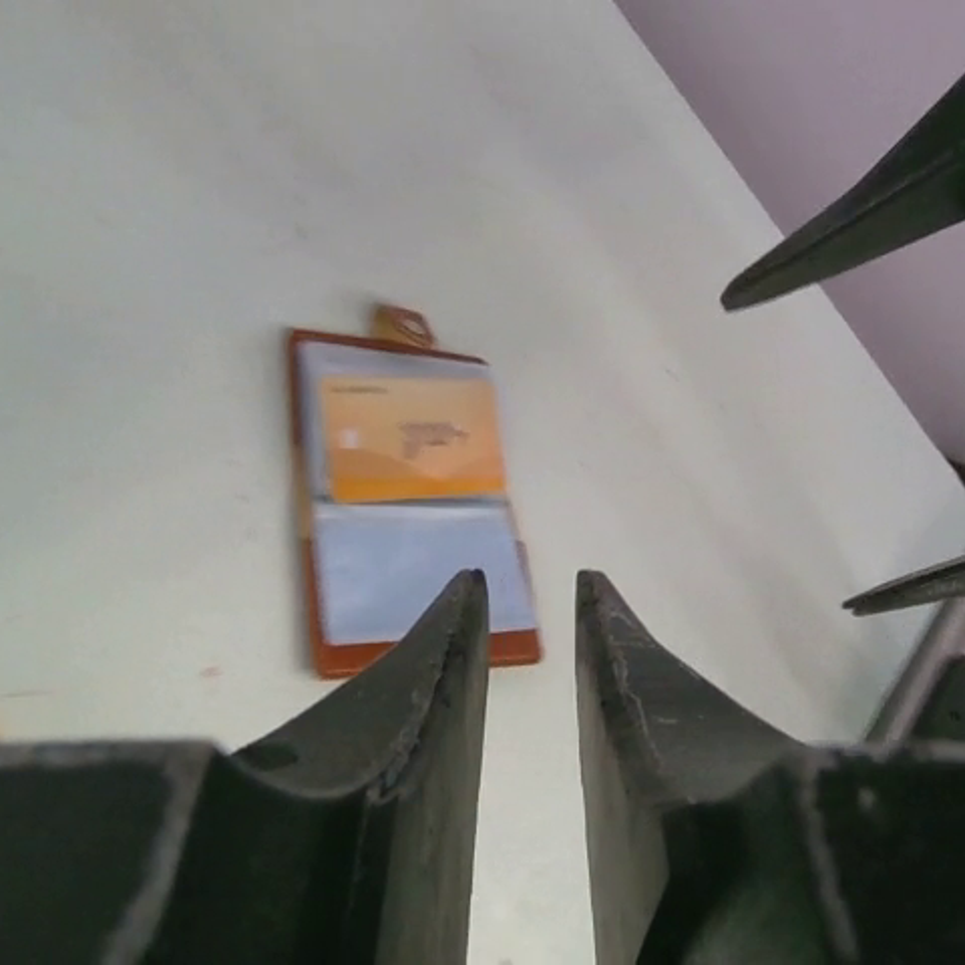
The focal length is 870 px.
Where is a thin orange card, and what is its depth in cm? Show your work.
Pixel: (413, 427)
Edges: (408, 378), (414, 499)
Size in the image = √((414 - 408)² + (499 - 378)²) = 121 px
True size ≈ 5.5 cm
Depth = focal length × true size / size in the image = 870 × 5.5 / 121 = 39.5 cm
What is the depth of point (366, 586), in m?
0.350
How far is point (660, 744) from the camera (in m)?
0.074
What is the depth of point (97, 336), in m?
0.343
